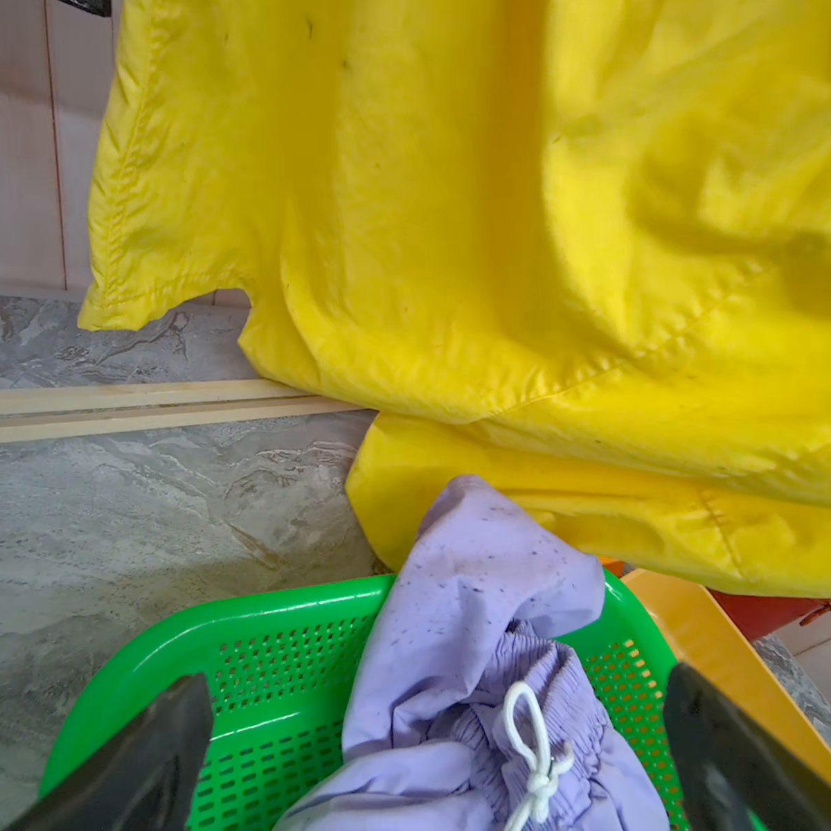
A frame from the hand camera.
I need the distance from the fingertips to the green basket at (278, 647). (in centimeters)
19.8 centimetres
